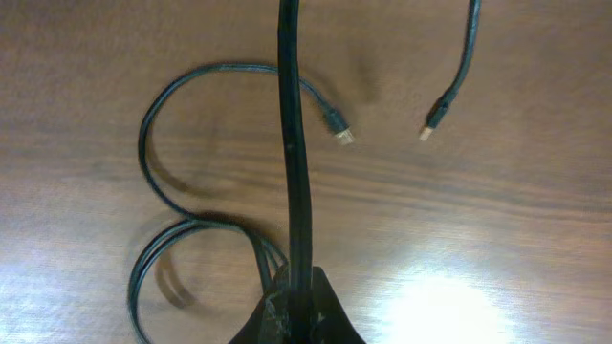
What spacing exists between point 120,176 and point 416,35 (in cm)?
28.8

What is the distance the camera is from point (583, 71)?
29.5 centimetres

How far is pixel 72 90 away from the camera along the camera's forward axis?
0.843 feet

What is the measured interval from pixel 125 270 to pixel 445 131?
0.31m

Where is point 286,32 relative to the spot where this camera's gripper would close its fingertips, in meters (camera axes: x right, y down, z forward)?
(-0.005, -0.074, -0.007)

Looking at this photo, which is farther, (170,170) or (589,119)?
(589,119)

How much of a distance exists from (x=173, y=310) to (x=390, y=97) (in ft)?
0.89

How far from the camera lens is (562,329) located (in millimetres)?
303

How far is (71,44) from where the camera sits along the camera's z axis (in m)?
0.26

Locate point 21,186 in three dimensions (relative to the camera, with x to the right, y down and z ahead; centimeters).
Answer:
(-23.8, 1.2, 25.6)

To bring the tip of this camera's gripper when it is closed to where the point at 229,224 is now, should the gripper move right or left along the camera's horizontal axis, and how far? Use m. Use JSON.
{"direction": "left", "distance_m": 0.066}

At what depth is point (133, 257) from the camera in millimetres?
266

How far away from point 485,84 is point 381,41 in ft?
0.35

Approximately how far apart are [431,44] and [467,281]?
0.735 feet

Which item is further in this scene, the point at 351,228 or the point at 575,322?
the point at 575,322

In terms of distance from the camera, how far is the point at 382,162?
281 millimetres

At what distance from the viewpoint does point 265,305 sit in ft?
0.23

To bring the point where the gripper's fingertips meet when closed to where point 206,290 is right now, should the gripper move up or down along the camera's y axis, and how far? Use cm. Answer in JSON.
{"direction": "down", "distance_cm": 7.1}

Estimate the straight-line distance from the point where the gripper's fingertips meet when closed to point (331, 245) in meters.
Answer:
0.19

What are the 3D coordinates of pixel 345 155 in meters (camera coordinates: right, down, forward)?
(0.034, -0.016, 0.278)

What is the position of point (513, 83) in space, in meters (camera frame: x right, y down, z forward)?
(0.195, -0.084, 0.289)

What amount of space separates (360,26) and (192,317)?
298 millimetres

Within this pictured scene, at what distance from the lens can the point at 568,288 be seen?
0.30 meters

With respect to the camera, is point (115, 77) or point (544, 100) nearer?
point (115, 77)

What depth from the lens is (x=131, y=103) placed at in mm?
261
